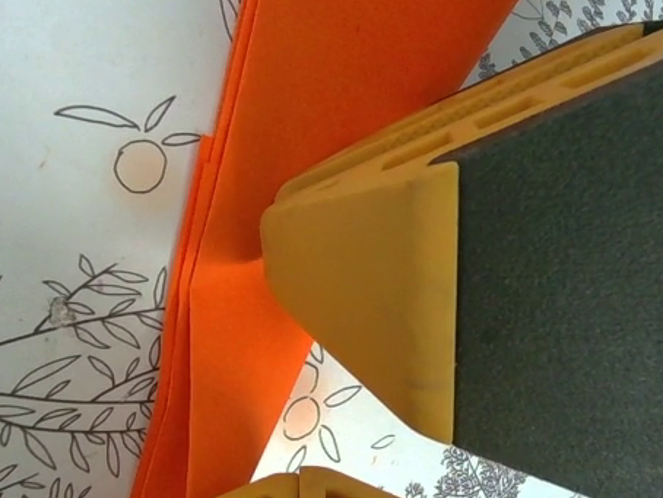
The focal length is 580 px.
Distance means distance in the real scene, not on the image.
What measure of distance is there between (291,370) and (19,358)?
4.9 centimetres

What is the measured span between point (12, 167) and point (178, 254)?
28 millimetres

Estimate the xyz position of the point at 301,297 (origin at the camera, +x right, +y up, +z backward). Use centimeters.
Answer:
(-0.5, -0.7, -8.7)

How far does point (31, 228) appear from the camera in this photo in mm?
76

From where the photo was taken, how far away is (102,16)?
80 millimetres

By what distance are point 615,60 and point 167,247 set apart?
0.066 meters

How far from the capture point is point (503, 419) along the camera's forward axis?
0.227 feet

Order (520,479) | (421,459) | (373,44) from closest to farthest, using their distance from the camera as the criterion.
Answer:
(373,44) < (421,459) < (520,479)

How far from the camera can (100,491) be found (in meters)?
0.086

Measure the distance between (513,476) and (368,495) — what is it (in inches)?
4.49

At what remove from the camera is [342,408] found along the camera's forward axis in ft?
0.398

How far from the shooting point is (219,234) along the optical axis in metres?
0.095

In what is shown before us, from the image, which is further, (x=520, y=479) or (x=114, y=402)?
(x=520, y=479)

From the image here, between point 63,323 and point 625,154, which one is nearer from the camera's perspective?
point 625,154

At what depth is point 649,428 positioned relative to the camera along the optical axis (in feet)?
0.212

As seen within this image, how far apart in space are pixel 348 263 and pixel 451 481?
10.2cm

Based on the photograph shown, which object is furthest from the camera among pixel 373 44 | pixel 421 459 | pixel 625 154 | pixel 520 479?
pixel 520 479

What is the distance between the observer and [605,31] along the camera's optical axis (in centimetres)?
10.2

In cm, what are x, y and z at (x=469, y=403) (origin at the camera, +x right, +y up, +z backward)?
(1.7, -1.9, -7.0)

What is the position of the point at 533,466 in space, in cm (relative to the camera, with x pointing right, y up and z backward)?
(2.4, -2.6, -7.0)

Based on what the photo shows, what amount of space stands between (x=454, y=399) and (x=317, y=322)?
2.4 centimetres

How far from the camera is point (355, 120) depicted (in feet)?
0.354

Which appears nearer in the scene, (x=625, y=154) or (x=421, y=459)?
(x=625, y=154)
